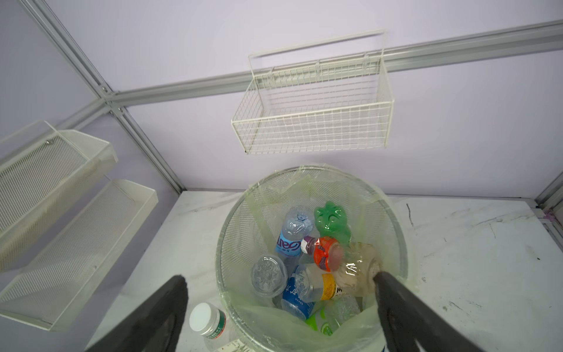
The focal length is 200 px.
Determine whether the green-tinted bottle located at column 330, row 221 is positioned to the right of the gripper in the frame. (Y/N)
Y
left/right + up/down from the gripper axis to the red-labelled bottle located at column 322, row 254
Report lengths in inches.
It's 3.2 in right and 7.4 in down in the gripper's frame.
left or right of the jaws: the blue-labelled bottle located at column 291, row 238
For the blue-labelled bottle located at column 291, row 238, it's right.
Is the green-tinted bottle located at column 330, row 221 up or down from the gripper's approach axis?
Shift down.
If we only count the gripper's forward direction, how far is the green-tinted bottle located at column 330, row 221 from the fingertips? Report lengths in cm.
The green-tinted bottle located at column 330, row 221 is 23.0 cm ahead.
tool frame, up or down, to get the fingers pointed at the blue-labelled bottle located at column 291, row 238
Move the gripper down.
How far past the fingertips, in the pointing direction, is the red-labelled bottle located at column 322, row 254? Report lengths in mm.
The red-labelled bottle located at column 322, row 254 is 183 mm ahead.
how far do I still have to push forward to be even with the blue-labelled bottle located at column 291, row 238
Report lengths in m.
0.240 m more.
